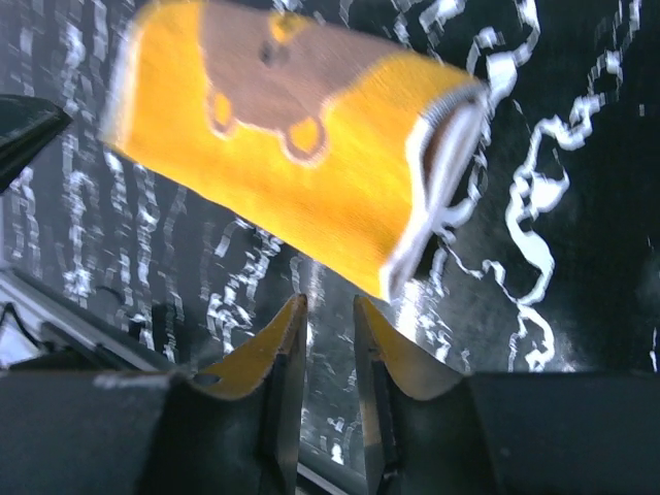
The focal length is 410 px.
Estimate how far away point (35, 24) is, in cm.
46.7
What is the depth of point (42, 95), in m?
0.478
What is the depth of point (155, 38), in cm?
28.4
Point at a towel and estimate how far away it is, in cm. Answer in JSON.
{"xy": [335, 136], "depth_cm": 21.4}
